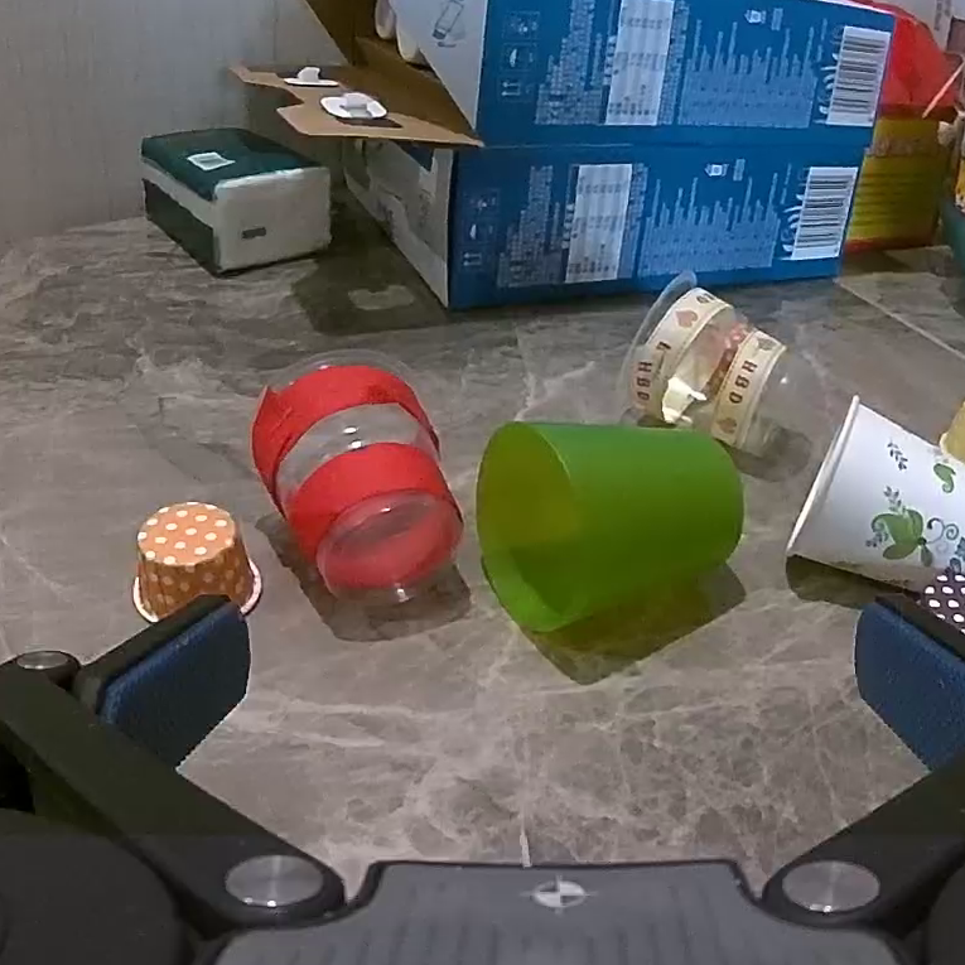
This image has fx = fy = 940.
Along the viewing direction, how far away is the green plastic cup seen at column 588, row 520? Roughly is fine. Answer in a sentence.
The depth at the green plastic cup seen at column 588, row 520 is 29 cm.
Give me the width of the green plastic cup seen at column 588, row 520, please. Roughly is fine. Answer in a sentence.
The green plastic cup seen at column 588, row 520 is approximately 6 cm in width.
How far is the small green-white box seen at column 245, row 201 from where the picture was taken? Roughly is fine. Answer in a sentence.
Relative to the camera, the small green-white box seen at column 245, row 201 sits at a depth of 55 cm.
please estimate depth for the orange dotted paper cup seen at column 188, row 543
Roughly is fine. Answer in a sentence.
Seen from the camera, the orange dotted paper cup seen at column 188, row 543 lies at a depth of 30 cm.
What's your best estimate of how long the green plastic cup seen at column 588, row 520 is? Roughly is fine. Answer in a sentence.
At full length, the green plastic cup seen at column 588, row 520 measures close to 9 cm.
